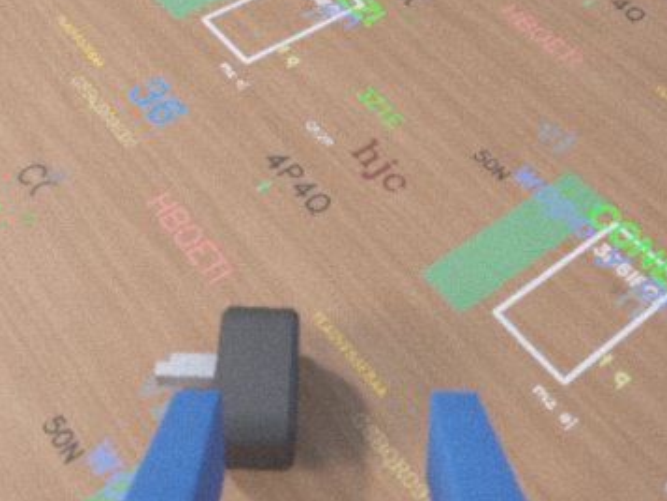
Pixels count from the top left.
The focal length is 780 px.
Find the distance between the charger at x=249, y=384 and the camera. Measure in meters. 0.216 m
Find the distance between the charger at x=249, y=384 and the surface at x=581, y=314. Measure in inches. 4.8 in
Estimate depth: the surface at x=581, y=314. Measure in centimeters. 26.9 cm
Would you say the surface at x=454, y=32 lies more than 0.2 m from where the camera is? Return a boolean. true
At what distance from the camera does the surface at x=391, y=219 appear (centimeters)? 28.9 cm
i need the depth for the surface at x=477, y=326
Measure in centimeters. 26.5 cm
